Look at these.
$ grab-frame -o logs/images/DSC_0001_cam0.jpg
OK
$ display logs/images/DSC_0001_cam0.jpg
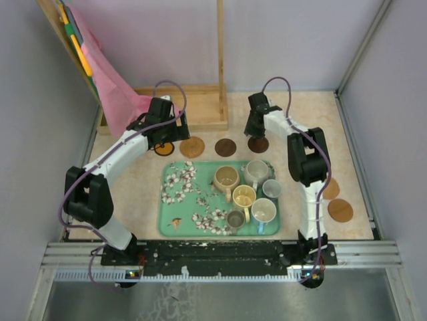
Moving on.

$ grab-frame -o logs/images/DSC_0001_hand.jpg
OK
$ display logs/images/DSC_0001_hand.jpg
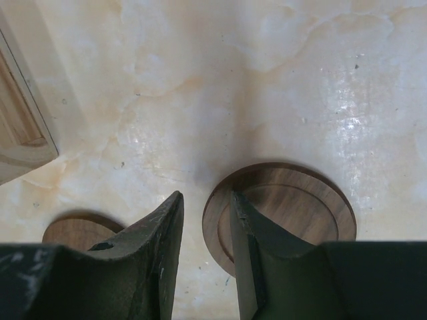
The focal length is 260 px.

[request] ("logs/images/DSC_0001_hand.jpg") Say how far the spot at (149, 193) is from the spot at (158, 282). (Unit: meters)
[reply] 0.097
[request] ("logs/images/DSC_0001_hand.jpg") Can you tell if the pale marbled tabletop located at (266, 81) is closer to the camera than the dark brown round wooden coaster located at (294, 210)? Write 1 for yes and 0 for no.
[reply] 1
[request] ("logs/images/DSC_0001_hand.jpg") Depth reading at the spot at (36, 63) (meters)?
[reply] 0.152
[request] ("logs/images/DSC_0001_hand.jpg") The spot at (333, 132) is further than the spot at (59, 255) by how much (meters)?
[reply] 0.100
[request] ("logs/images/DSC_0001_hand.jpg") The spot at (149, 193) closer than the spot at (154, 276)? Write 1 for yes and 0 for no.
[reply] 0
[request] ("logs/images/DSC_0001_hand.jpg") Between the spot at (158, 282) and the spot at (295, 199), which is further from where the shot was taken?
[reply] spot at (295, 199)
